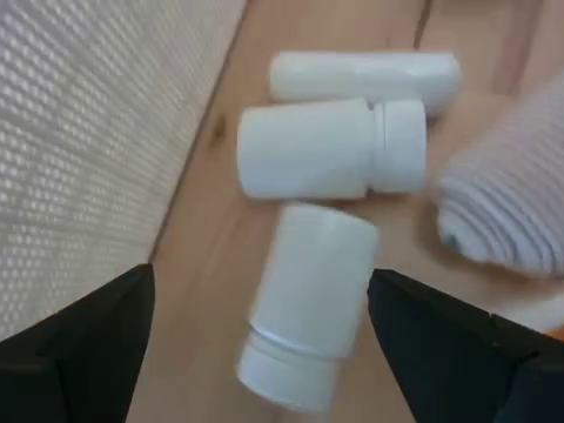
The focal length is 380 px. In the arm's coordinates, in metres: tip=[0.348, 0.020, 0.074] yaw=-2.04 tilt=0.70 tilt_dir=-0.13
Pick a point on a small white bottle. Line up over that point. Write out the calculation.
Small white bottle: at (309, 301)
Spot straight below the gripper: (279, 294)
Offset right in the image ~ 0.011 m
Offset up in the image ~ -0.004 m
Image right, in the arm's axes = (cos(yaw), sin(yaw)) = (cos(-2.04), sin(-2.04)) = (-0.452, -0.892)
Image up, in the arm's axes = (-sin(yaw), cos(yaw)) = (0.892, -0.452)
Move = offset right * image right + offset up * image up = 0.011 * (-0.452, -0.892) + (-0.004) * (0.892, -0.452) = (-0.009, -0.008) m
Goal = tip + move = (0.348, 0.020) + (-0.009, -0.008) = (0.339, 0.012) m
Distance to move = sqrt((-0.009)**2 + (-0.008)**2) = 0.012 m
Already lined up (within 0.02 m)? 0.012 < 0.02, so yes
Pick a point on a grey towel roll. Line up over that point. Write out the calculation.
Grey towel roll: at (536, 201)
Spot straight below the gripper: (279, 294)
Offset right in the image ~ 0.084 m
Offset up in the image ~ 0.025 m
Image right, in the arm's axes = (cos(yaw), sin(yaw)) = (cos(-2.04), sin(-2.04)) = (-0.452, -0.892)
Image up, in the arm's axes = (-sin(yaw), cos(yaw)) = (0.892, -0.452)
Move = offset right * image right + offset up * image up = 0.084 * (-0.452, -0.892) + 0.025 * (0.892, -0.452) = (-0.016, -0.086) m
Goal = tip + move = (0.348, 0.020) + (-0.016, -0.086) = (0.332, -0.066) m
Distance to move = sqrt((-0.016)**2 + (-0.086)**2) = 0.087 m
Already lined up (within 0.02 m)? 0.087 >= 0.02, so no
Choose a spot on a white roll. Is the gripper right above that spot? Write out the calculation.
White roll: at (363, 76)
Spot straight below the gripper: (279, 294)
Offset right in the image ~ 0.039 m
Offset up in the image ~ 0.087 m
Image right, in the arm's axes = (cos(yaw), sin(yaw)) = (cos(-2.04), sin(-2.04)) = (-0.452, -0.892)
Image up, in the arm's axes = (-sin(yaw), cos(yaw)) = (0.892, -0.452)
Move = offset right * image right + offset up * image up = 0.039 * (-0.452, -0.892) + 0.087 * (0.892, -0.452) = (0.060, -0.074) m
Goal = tip + move = (0.348, 0.020) + (0.060, -0.074) = (0.408, -0.054) m
Distance to move = sqrt(0.060**2 + (-0.074)**2) = 0.095 m
Lined up (within 0.02 m)? 0.095 >= 0.02, so no
